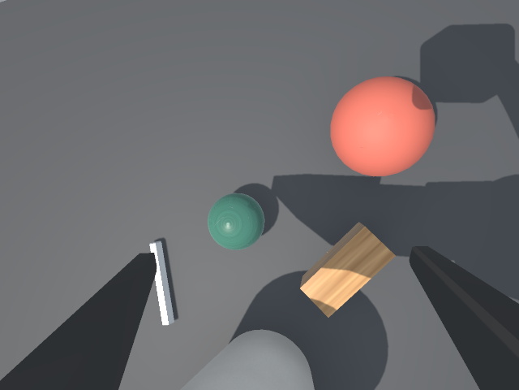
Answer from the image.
sideways and up-down fingertip shift to the driver bit: 7 cm to the left, 8 cm down.
the block vertical displacement from end effector boresight, wrist camera: 4 cm down.
tool tip to the driver bit along axis: 7 cm.
